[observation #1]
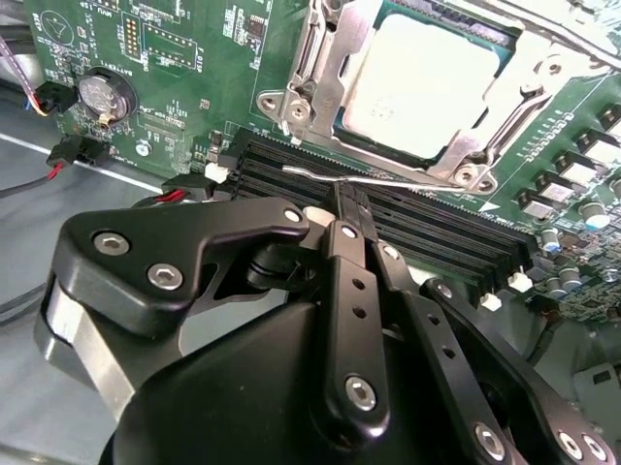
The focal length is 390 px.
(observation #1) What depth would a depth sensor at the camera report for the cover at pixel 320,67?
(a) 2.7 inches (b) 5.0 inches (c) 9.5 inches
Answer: (b) 5.0 inches
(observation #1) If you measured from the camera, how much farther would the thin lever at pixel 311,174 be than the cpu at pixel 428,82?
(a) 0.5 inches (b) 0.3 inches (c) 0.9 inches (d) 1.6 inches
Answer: (d) 1.6 inches
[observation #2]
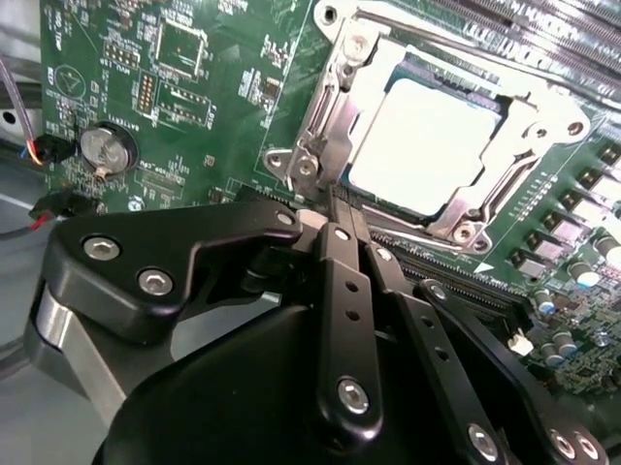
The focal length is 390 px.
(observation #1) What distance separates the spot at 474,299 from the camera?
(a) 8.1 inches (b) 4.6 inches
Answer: (a) 8.1 inches
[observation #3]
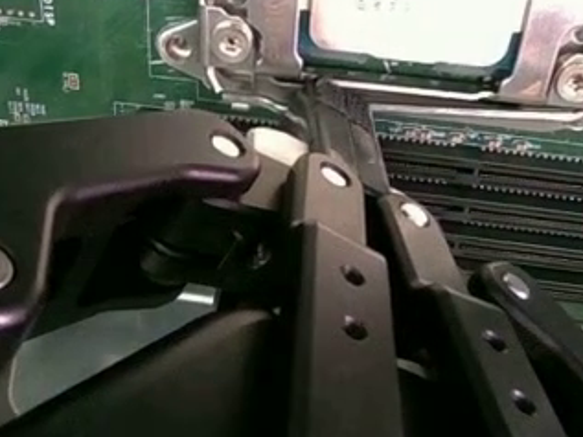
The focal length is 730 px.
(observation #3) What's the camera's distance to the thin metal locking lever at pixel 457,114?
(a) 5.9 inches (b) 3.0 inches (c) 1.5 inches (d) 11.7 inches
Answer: (a) 5.9 inches
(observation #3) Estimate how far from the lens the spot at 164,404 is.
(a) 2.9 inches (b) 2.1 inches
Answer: (a) 2.9 inches
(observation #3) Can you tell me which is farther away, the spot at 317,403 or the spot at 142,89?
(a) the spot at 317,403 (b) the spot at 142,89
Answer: (b) the spot at 142,89
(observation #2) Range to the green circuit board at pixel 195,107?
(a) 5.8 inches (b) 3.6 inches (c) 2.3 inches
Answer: (a) 5.8 inches
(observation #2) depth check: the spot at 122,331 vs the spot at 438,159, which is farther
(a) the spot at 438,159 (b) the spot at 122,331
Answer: (a) the spot at 438,159
